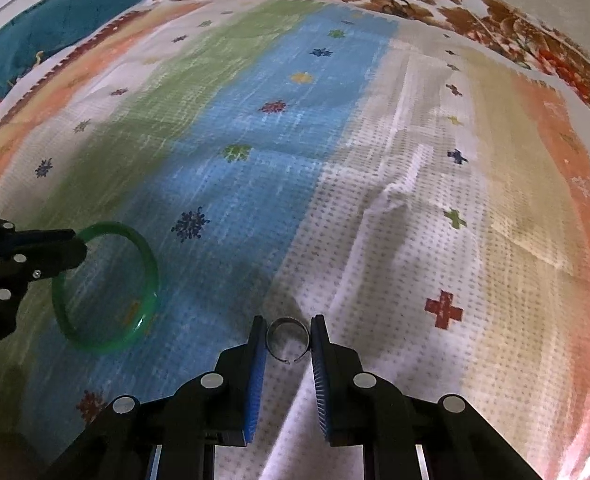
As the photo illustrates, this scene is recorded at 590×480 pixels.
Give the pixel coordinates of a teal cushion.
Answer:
(57, 10)

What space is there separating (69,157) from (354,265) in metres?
0.26

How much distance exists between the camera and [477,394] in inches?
4.14

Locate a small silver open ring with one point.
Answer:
[288,329]

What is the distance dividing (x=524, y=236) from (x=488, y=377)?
9.8cm

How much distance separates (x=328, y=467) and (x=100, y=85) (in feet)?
1.35

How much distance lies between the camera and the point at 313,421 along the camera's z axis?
0.345ft

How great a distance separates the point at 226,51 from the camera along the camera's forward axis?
0.27 meters

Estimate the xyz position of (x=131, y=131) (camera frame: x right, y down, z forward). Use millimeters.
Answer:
(-139, -95, 207)

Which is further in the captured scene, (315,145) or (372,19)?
(372,19)

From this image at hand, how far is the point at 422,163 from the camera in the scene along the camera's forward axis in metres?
0.18

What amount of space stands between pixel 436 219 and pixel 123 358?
0.609 ft

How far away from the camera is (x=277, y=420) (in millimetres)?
106

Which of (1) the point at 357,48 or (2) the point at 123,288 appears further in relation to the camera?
(1) the point at 357,48

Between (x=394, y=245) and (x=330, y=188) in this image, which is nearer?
(x=394, y=245)

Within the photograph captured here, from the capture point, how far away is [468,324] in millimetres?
122

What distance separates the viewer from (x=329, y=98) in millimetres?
215

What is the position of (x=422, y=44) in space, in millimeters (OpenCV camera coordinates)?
(168, -262, 295)

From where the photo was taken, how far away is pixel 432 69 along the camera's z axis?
254 mm
